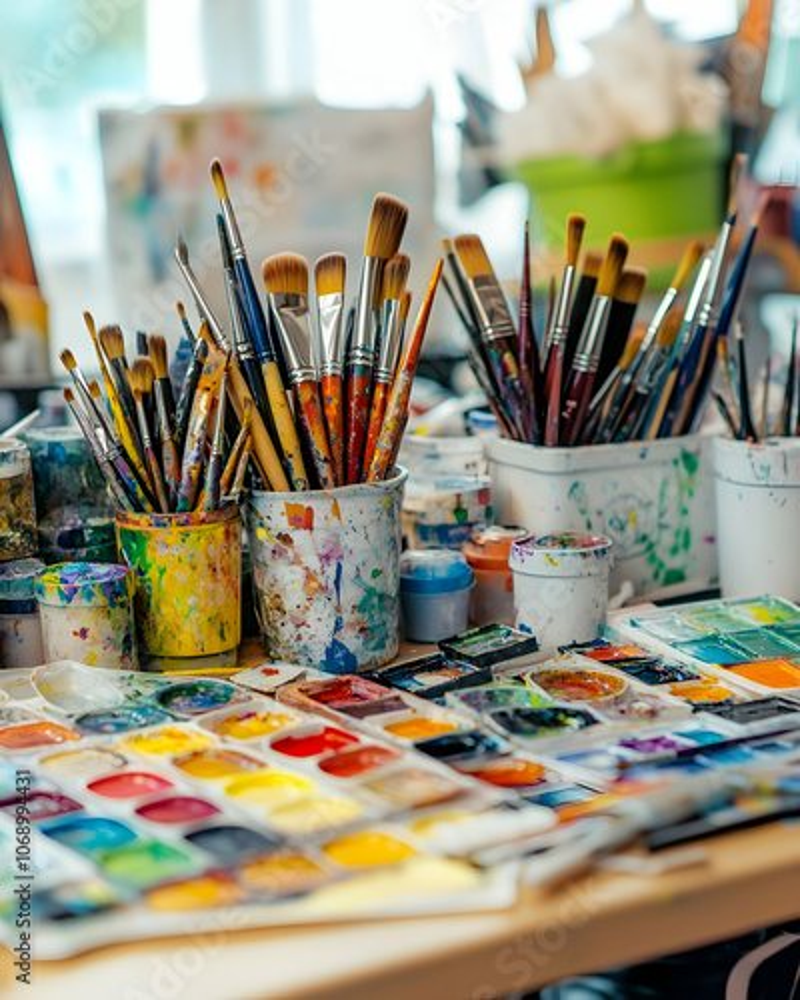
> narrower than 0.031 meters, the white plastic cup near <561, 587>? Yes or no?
No.
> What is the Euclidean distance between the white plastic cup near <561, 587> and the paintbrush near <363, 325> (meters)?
The distance is about 0.190 meters.
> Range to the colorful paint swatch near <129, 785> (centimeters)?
87.4 centimeters.
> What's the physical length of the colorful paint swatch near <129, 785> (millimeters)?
39 millimeters end to end.
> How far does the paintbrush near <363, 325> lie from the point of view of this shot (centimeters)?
106.1 centimeters or so.
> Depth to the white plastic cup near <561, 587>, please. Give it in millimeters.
Close to 1070 millimeters.
